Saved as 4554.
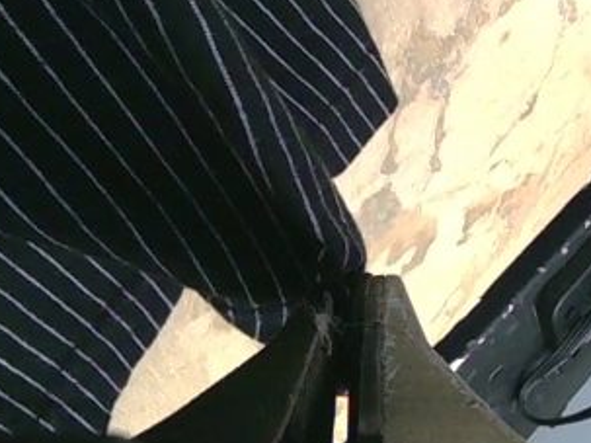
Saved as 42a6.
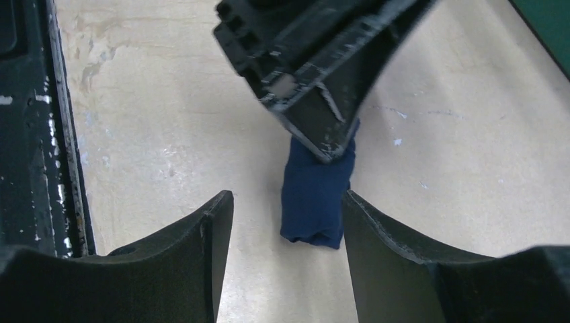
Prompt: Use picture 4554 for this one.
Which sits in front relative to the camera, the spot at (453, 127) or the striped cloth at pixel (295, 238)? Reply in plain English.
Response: Looking at the spot at (453, 127) and the striped cloth at pixel (295, 238), what sits nearer the lens is the striped cloth at pixel (295, 238).

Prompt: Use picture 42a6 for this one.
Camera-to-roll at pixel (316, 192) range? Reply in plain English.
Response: The camera is separated from the roll at pixel (316, 192) by 0.185 m.

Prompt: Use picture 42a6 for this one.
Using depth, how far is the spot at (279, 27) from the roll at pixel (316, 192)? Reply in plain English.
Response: The direct distance between the spot at (279, 27) and the roll at pixel (316, 192) works out to 0.107 m.

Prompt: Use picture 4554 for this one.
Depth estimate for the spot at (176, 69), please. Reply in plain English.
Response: Measured from the camera, the spot at (176, 69) is 0.144 m away.

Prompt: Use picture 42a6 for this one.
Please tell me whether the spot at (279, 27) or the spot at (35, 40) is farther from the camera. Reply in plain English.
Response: From the camera's viewpoint, the farther of the spot at (279, 27) and the spot at (35, 40) is the spot at (35, 40).

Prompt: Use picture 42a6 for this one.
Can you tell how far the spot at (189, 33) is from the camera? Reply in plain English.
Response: From the lens, the spot at (189, 33) is about 0.233 m away.

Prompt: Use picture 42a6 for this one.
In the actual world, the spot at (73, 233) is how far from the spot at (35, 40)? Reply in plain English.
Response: From the spot at (73, 233) to the spot at (35, 40) it is 0.155 m.

